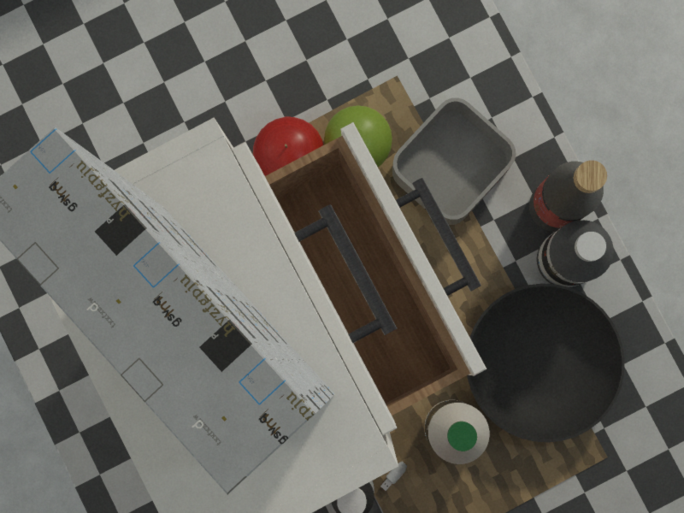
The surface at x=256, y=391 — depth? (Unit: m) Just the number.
0.53
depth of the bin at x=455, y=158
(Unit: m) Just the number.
1.37
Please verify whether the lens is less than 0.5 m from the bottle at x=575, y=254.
no
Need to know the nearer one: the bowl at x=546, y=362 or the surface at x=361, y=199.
surface at x=361, y=199
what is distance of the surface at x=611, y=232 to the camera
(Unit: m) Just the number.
1.36
